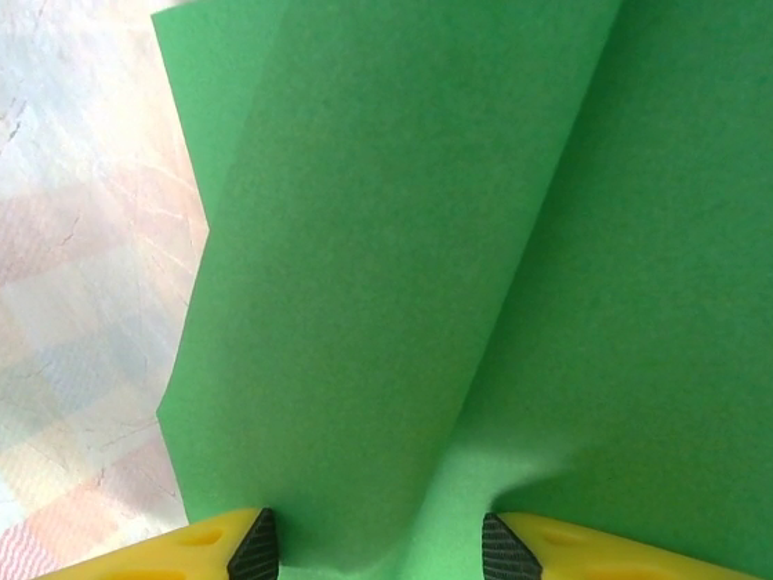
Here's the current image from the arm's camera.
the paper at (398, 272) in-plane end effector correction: Right 0 in, up 2 in
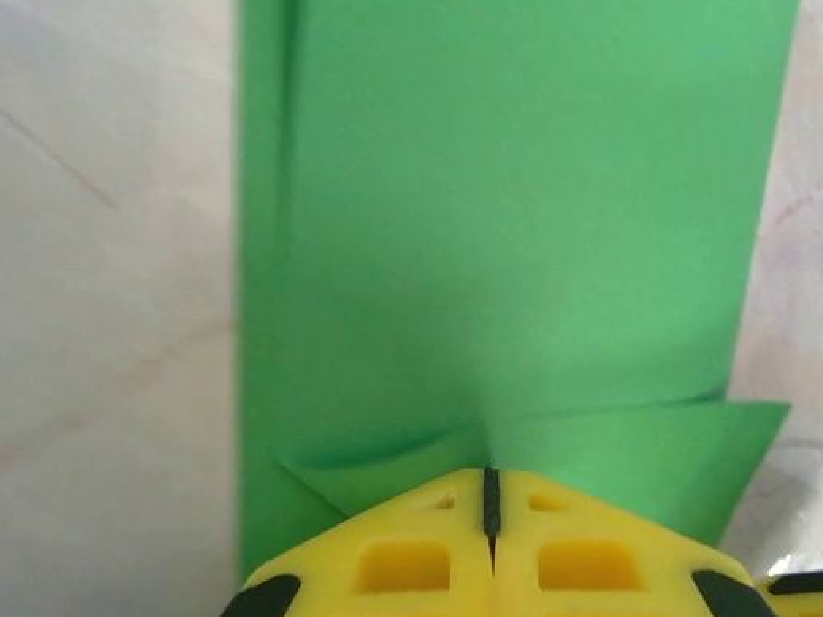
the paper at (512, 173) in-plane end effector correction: Right 0 in, up 2 in
